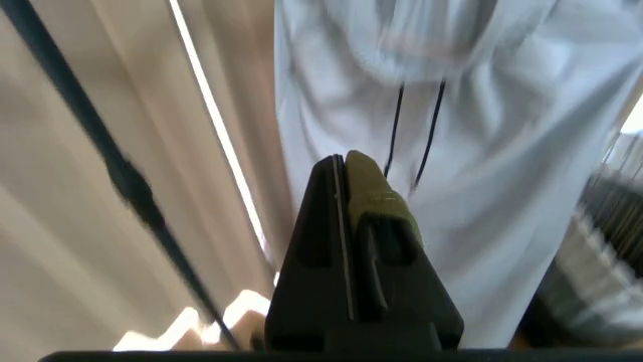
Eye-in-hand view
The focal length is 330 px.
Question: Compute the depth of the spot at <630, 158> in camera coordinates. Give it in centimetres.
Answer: 79.6 centimetres

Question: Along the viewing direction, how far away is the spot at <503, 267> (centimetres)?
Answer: 43.0 centimetres

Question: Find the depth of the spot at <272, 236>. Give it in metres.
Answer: 0.888 metres

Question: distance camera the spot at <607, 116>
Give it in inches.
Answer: 10.9 inches

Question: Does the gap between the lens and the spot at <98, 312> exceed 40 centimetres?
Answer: yes

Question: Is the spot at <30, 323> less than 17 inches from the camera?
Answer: no

